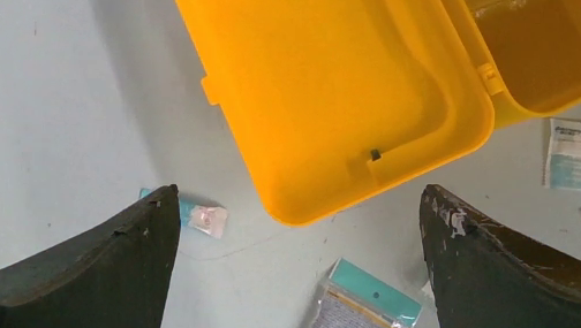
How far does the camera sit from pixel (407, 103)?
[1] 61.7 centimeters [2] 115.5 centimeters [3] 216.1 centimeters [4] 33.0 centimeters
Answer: 4
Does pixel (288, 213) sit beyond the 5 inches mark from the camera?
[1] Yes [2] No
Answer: 1
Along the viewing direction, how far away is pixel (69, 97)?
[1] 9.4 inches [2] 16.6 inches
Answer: 2
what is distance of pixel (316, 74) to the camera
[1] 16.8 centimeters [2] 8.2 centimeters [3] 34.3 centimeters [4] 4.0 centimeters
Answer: 3
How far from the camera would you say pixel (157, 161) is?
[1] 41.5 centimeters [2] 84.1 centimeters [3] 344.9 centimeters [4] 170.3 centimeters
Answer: 1
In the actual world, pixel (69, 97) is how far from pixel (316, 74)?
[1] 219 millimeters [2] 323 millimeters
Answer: 1
